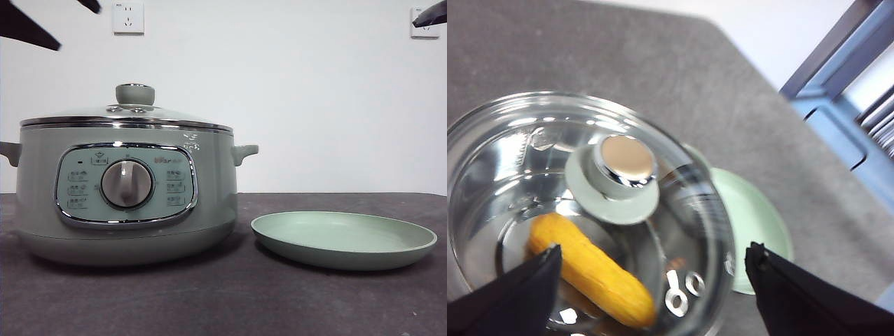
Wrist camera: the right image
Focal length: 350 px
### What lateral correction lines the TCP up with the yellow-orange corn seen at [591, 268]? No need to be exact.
2in left.

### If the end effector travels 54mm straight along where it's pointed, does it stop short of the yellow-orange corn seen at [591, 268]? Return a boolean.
True

